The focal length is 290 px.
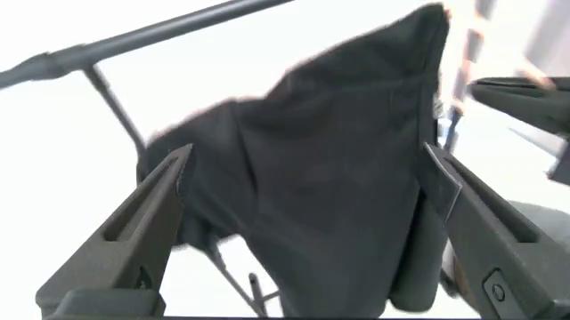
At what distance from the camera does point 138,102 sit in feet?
3.22

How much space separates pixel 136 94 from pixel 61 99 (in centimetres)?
21.0

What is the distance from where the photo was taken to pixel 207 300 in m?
1.25

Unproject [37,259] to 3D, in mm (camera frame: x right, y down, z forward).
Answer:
(-1105, 441, 1314)

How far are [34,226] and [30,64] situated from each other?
1141 mm

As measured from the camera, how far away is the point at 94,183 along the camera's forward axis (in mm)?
1134

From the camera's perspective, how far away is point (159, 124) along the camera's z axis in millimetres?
1059

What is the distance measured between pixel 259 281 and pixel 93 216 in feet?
2.52

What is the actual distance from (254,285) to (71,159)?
85.7cm

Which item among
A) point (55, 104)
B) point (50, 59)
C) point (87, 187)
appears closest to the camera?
point (50, 59)

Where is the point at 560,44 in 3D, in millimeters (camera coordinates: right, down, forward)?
(1259, -532, 1293)

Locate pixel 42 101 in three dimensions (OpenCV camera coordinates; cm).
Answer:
(-72.8, -18.6, 88.0)

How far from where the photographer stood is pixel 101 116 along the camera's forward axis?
94.4cm

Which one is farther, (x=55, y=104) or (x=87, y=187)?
(x=87, y=187)

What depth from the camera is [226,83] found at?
3.348 feet

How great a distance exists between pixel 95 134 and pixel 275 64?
0.67 m

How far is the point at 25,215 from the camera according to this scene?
113.1 centimetres

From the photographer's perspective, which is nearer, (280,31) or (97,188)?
(280,31)

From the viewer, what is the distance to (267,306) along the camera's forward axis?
3.974 ft

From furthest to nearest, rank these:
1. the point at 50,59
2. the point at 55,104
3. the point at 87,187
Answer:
the point at 87,187 → the point at 55,104 → the point at 50,59

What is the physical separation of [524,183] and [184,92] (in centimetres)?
119.8

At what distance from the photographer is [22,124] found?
2.999 ft
